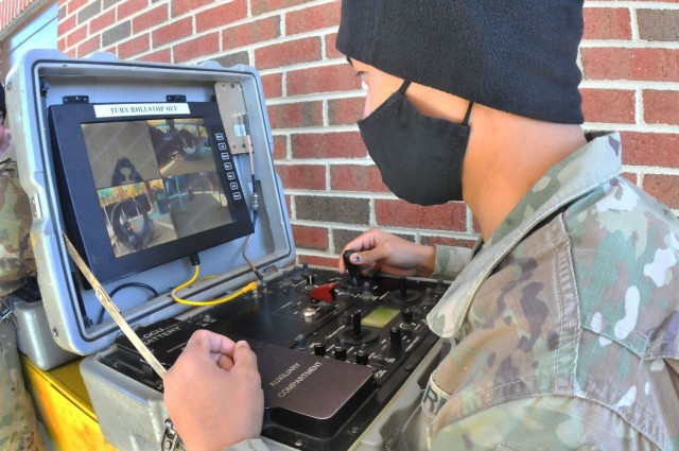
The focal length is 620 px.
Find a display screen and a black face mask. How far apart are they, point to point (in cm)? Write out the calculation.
Display screen: pixel (146, 183), depth ≈ 97.4 cm
Black face mask: pixel (416, 151), depth ≈ 76.6 cm
Gap across the image ≈ 40.0 cm
Depth gap = 97.4 − 76.6 = 20.8 cm
Straight-line distance = √(gap across the image² + depth gap²) = √(40.0² + 20.8²) = 45.1 cm
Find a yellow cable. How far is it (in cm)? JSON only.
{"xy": [211, 300], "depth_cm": 98.5}
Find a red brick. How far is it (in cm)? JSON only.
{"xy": [421, 214], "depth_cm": 126.3}
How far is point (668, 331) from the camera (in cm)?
58.1
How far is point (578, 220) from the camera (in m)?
0.617
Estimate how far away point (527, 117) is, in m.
0.687
